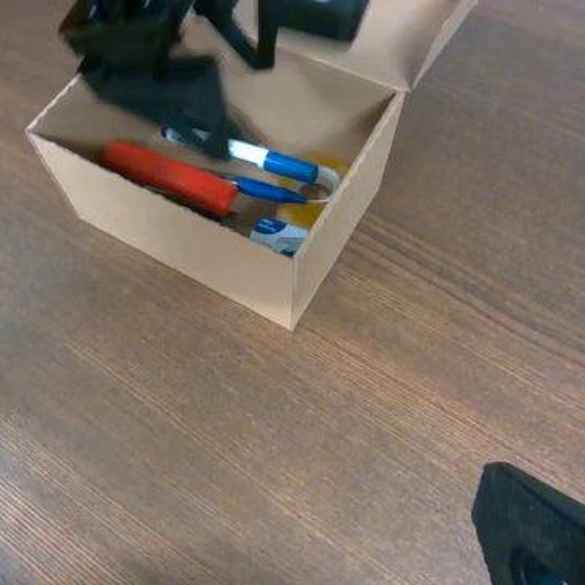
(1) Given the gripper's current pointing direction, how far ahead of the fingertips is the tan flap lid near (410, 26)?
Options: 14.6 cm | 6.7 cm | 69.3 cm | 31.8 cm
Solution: 31.8 cm
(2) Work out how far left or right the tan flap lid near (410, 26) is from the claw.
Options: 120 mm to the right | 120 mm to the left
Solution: 120 mm to the right
